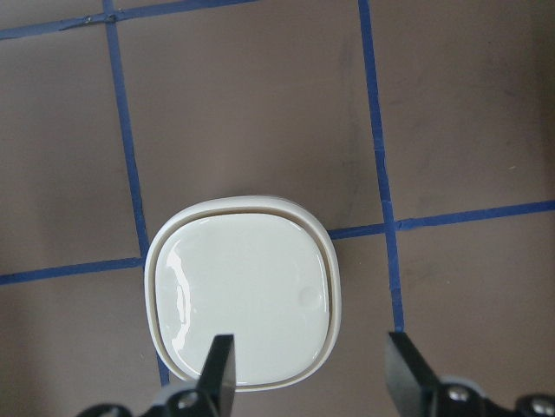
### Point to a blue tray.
not found

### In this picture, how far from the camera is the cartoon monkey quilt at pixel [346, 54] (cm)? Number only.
not in view

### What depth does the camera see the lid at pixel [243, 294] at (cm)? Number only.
26.6

